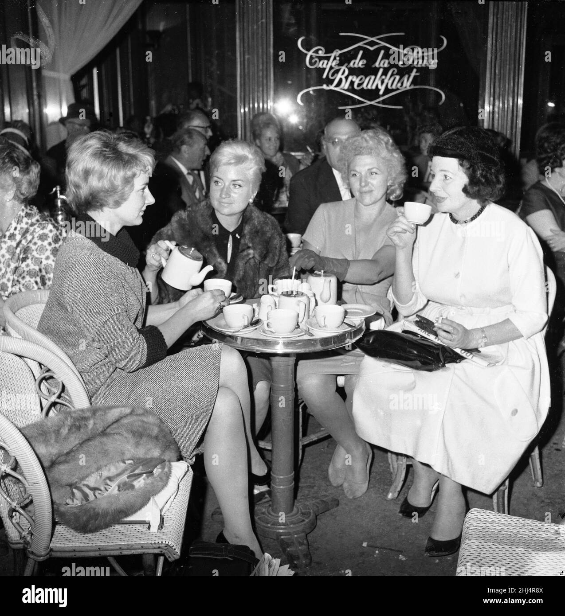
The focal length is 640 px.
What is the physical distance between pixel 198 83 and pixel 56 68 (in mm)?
2223

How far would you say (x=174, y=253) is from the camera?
246cm

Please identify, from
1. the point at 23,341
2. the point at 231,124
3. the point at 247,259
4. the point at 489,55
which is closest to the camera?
the point at 23,341

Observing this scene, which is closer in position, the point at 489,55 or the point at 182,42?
the point at 489,55

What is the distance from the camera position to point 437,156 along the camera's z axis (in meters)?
2.60

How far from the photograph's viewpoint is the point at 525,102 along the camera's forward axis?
7109 mm

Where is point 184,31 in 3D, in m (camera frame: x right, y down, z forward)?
(-1.48, -4.18, 9.66)

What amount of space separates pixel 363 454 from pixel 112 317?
1.48m

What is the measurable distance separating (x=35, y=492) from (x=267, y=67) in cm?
616

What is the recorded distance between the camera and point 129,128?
834cm

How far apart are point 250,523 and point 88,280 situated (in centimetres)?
105

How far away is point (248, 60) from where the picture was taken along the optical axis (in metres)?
6.93

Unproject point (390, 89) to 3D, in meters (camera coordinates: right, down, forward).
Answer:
(1.25, -2.52, 7.39)

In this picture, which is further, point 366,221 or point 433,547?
point 366,221

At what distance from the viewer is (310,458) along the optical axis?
3.38 meters

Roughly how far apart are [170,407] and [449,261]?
4.35 ft

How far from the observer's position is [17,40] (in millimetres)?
6453

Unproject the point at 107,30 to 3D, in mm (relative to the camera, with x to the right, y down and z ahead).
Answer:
(-2071, -3283, 7566)

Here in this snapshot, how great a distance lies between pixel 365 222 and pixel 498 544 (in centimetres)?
196

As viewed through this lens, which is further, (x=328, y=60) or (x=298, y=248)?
(x=328, y=60)

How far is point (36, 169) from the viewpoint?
2986 mm

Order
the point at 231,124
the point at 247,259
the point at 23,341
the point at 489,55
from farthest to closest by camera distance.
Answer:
the point at 231,124 > the point at 489,55 > the point at 247,259 > the point at 23,341

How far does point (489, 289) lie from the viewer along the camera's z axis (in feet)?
8.55
